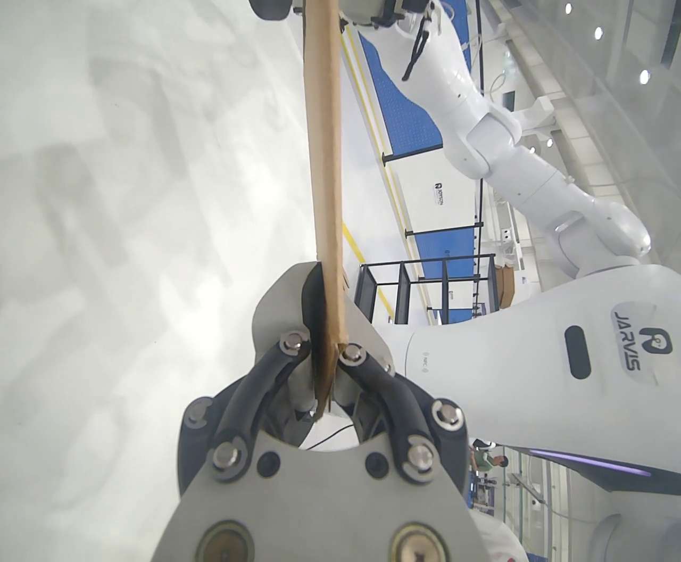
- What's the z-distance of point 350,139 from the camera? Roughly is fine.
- Approx. 2.4m
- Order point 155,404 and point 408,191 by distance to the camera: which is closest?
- Point 155,404
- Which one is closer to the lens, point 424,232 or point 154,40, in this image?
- Point 154,40
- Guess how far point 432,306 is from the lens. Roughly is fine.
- Approx. 4.6m
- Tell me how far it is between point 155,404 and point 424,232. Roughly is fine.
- Approx. 4.0m
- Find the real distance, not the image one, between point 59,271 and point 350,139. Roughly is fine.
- Approx. 2.6m
